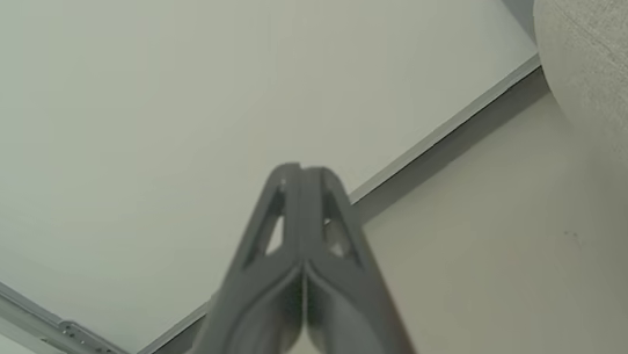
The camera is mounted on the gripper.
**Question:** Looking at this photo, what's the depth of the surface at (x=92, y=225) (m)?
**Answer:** 0.962

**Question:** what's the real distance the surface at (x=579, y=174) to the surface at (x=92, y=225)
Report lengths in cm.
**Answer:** 76.1

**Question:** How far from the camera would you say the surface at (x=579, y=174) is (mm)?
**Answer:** 759

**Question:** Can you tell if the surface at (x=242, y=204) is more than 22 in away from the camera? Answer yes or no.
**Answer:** Yes

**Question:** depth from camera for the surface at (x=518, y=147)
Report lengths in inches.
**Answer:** 34.1

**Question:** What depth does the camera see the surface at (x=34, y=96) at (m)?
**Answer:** 0.819

